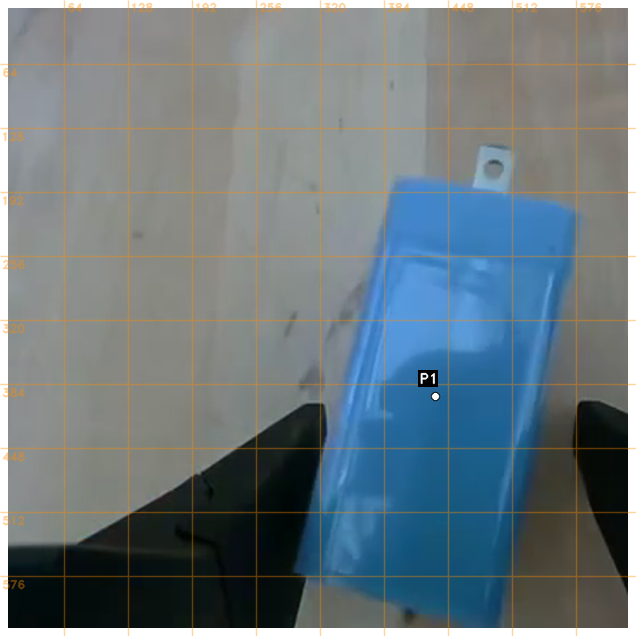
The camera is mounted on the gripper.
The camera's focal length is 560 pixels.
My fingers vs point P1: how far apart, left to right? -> 0.5 cm to the left
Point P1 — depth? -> roughly 8.1 cm
